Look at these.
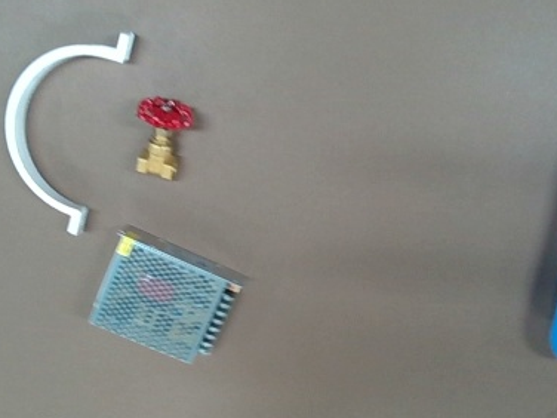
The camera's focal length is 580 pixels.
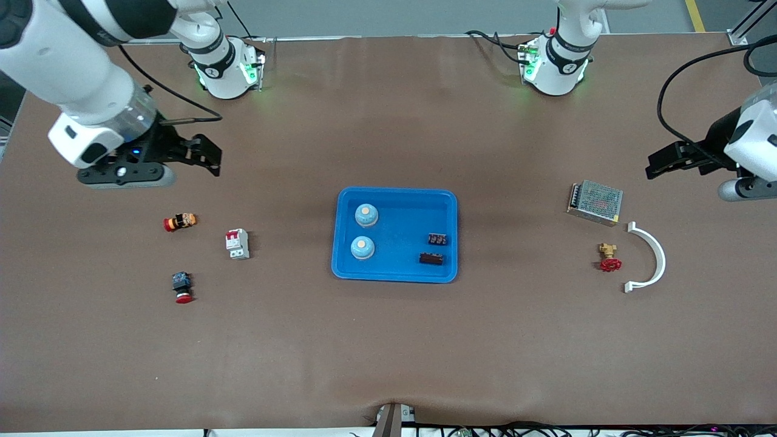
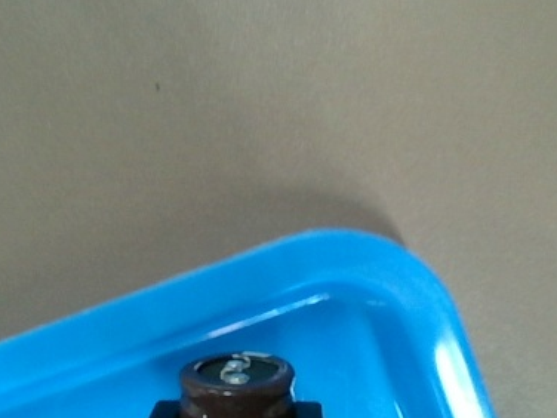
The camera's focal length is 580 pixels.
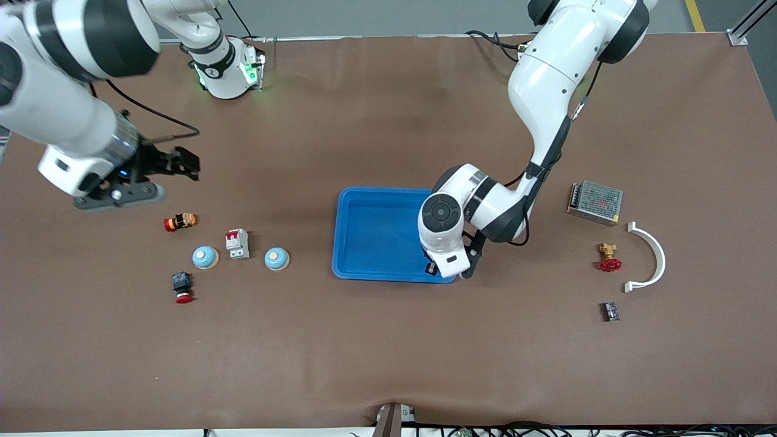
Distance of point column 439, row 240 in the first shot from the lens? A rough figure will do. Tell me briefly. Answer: Roughly 0.59 m from the viewpoint.
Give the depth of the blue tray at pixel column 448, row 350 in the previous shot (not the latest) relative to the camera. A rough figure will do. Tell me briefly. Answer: I'd say 0.15 m.
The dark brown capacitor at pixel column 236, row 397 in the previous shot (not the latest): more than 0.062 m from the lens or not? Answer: yes
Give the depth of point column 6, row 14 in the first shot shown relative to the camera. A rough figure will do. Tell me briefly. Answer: 0.54 m, roughly.
